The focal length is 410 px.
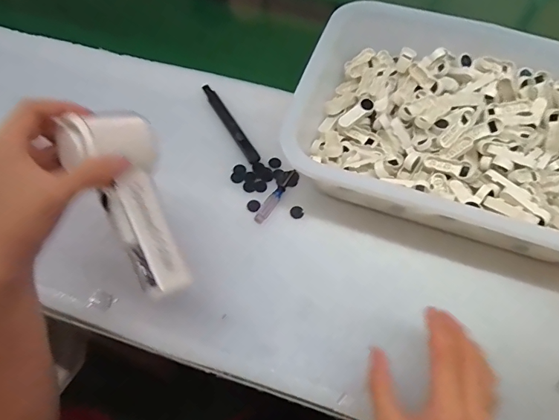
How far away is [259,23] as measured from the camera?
5.359 ft

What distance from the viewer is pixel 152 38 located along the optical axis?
1.32m

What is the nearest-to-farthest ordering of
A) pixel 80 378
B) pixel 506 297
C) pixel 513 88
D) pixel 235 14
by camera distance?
pixel 506 297, pixel 513 88, pixel 80 378, pixel 235 14

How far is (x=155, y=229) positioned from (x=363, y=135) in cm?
25.9

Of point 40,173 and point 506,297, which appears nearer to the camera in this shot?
point 40,173

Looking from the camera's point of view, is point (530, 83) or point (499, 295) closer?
point (499, 295)

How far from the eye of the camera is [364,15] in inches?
19.44

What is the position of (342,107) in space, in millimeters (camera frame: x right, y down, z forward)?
(73, -118, 476)

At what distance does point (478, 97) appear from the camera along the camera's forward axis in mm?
461

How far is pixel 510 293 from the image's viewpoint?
41.7 centimetres

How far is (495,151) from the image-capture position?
427 millimetres

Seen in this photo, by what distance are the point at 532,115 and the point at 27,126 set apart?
484mm

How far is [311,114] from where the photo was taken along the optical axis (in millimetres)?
447

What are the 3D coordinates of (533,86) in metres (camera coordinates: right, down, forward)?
(0.287, -0.139, 0.461)

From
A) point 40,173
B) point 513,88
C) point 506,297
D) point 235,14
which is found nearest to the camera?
point 40,173

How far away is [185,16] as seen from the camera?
132.5cm

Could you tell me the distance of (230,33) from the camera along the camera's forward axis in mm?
1586

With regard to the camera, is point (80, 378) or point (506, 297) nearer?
point (506, 297)

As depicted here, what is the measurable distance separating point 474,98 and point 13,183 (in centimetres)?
45.0

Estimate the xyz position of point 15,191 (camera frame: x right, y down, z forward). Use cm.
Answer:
(-17.8, -1.3, 28.2)

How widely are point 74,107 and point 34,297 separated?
0.15 metres

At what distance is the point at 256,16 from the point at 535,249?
1477 mm

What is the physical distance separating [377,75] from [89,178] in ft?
1.12
